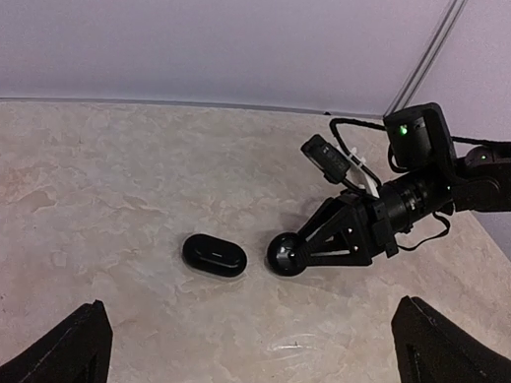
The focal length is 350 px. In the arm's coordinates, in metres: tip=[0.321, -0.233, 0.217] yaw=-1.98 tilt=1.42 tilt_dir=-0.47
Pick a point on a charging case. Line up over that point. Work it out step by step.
Charging case: pixel (214, 254)
Spot straight below the gripper: below the image
Offset right in the image ≈ 0.031 m
Offset up in the image ≈ 0.166 m
Image right, in the arm's axes = (cos(yaw), sin(yaw)) = (cos(-1.98), sin(-1.98)) = (-0.398, -0.917)
Image up, in the arm's axes = (-sin(yaw), cos(yaw)) = (0.917, -0.398)
Move = offset right × image right + offset up × image up = 0.031 × (-0.398, -0.917) + 0.166 × (0.917, -0.398) = (0.140, -0.094) m
New position = tip + move = (0.321, -0.233) + (0.140, -0.094) = (0.461, -0.327) m
Length of the move = √(0.140² + (-0.094)²) = 0.169 m
Lined up before the move (within 0.02 m)? 0.169 ≥ 0.02, so no
